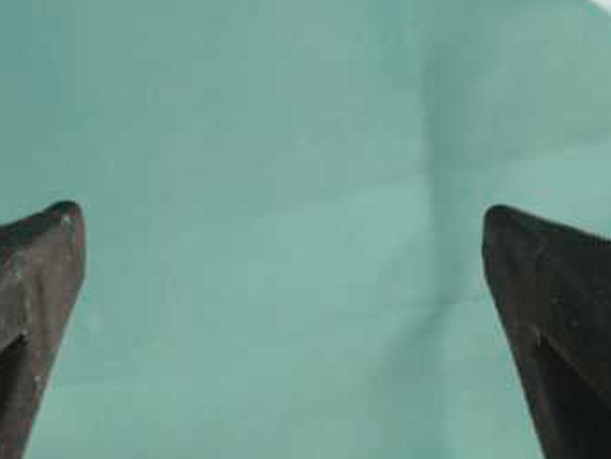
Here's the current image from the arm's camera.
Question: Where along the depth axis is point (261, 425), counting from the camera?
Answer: 48.2cm.

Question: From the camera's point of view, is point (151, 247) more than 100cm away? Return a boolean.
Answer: False

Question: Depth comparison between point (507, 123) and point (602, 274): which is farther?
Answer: Point (507, 123).

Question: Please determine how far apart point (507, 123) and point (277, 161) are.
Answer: 9.1cm.

